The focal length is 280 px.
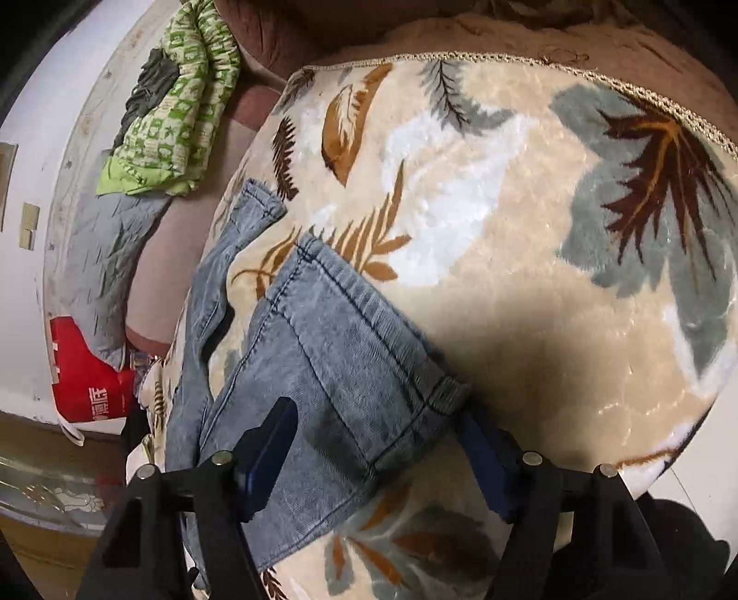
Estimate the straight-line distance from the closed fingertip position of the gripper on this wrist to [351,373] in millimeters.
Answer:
24

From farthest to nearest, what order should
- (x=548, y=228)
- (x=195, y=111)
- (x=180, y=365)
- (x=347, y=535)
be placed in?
1. (x=180, y=365)
2. (x=195, y=111)
3. (x=347, y=535)
4. (x=548, y=228)

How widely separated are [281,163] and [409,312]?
11.92 inches

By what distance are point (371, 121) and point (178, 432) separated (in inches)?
19.05

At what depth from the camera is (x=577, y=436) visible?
0.081m

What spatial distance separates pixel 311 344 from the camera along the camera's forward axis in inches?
6.99

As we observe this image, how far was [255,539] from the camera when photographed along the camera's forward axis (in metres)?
0.193

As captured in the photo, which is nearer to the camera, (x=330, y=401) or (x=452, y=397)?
(x=452, y=397)

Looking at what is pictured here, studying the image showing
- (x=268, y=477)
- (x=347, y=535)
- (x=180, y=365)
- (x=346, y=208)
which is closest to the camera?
(x=268, y=477)

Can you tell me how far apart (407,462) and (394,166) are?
0.586ft

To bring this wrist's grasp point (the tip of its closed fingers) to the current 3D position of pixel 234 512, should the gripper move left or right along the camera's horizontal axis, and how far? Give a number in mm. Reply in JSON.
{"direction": "left", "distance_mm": 36}

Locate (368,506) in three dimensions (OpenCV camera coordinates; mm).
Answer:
(-3, 105, 140)

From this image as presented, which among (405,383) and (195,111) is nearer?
(405,383)

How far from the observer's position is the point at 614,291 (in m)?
0.079

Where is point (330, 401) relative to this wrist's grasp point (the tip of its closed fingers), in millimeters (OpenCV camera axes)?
(-25, 7, 23)

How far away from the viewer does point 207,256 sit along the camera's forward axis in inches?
13.48

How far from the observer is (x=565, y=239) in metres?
0.094

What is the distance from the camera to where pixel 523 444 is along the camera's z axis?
3.70 inches

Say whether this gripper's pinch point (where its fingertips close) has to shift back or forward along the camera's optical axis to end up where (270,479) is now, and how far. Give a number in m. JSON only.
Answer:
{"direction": "back", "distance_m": 0.049}

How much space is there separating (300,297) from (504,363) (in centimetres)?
14.5

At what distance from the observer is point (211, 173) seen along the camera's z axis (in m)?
0.472

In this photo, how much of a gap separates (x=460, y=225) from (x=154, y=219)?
66.8 centimetres

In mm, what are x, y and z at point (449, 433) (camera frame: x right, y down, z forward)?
(34, 50, 120)

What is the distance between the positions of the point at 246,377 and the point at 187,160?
0.465 meters

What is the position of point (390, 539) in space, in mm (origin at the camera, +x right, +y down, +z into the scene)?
(9, 121, 126)

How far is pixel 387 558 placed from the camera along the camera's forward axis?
0.407ft

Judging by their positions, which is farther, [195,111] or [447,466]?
[195,111]
